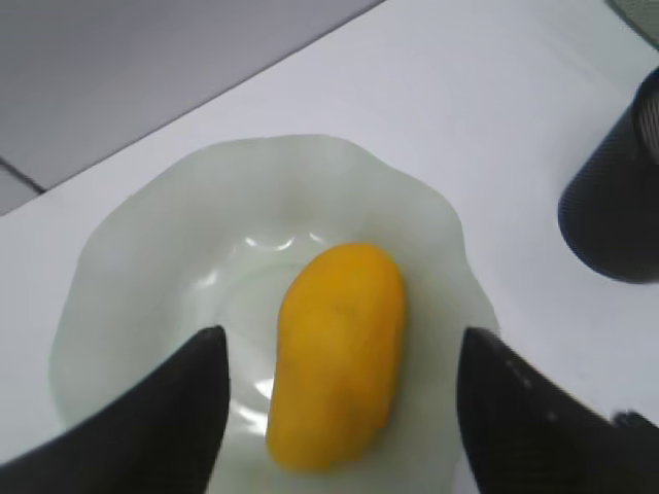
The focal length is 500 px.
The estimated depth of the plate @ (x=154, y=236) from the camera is 28 centimeters.
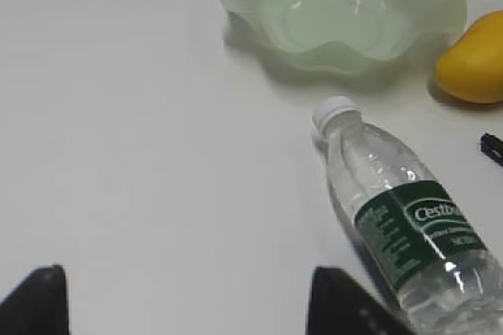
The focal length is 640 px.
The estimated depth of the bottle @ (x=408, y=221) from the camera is 37 centimeters.
